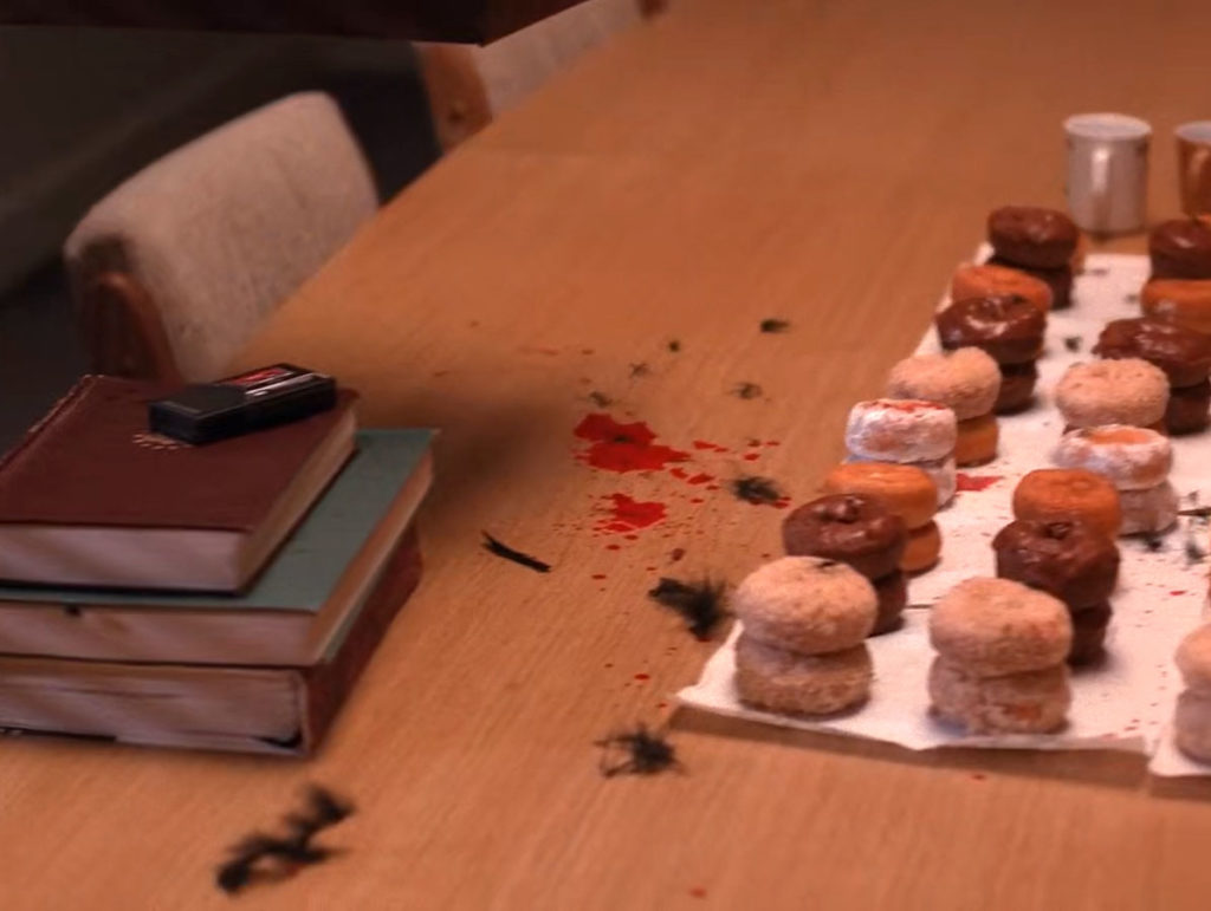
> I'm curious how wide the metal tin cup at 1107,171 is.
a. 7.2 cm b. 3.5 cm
a
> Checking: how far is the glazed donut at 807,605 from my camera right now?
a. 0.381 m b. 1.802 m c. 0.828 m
b
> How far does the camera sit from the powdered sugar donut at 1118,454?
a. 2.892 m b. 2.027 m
b
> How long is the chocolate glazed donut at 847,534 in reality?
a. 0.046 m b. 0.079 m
b
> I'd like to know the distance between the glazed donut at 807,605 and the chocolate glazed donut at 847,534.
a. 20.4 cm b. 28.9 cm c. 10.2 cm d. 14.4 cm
c
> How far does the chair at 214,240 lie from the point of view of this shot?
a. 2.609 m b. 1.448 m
a
